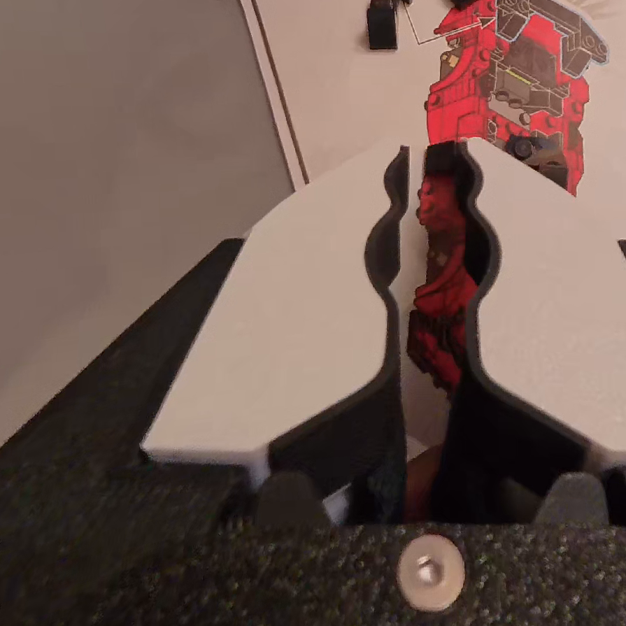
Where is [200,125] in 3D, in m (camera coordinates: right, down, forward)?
(-0.032, -0.055, 0.165)

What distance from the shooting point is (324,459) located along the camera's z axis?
0.248ft

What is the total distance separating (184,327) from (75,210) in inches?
4.12

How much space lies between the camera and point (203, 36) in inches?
6.49

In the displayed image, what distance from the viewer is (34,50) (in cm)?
18.0

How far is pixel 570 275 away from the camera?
8.2 cm

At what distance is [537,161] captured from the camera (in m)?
0.137

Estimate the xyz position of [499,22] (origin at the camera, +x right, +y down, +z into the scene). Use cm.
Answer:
(5.1, -8.2, 13.9)

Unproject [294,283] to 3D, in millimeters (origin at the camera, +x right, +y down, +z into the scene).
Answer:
(-2, -5, 90)

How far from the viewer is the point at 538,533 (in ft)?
0.182

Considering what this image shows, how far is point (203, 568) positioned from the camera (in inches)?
2.35

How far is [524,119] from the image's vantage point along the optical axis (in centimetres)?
13.8

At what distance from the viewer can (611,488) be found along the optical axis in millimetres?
63
